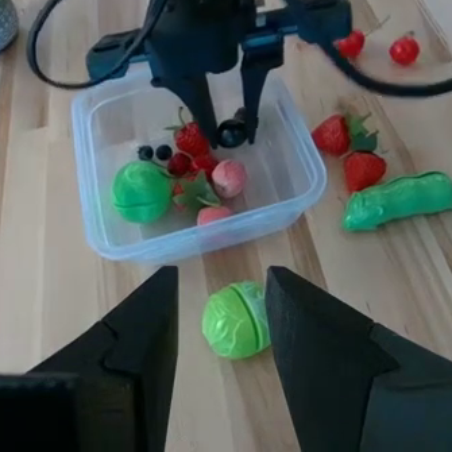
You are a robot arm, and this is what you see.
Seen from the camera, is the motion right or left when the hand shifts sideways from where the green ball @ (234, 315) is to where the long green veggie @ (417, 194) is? right
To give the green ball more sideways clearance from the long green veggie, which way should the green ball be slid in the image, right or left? left
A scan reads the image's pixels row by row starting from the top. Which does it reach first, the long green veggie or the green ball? the long green veggie
